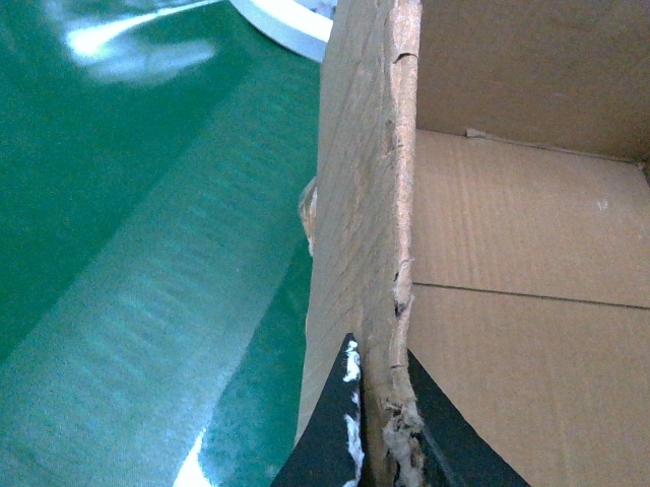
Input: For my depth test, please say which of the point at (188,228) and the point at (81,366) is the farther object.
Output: the point at (188,228)
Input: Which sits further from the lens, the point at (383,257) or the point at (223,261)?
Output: the point at (223,261)
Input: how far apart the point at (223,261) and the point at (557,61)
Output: 11.5 in
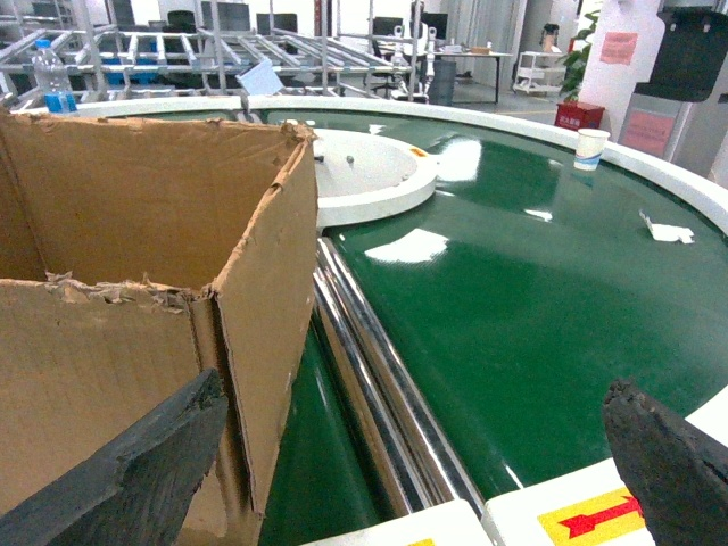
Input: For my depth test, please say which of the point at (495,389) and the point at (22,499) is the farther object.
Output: the point at (495,389)
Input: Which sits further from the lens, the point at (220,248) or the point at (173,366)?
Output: the point at (220,248)
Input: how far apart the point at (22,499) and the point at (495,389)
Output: 14.6 in
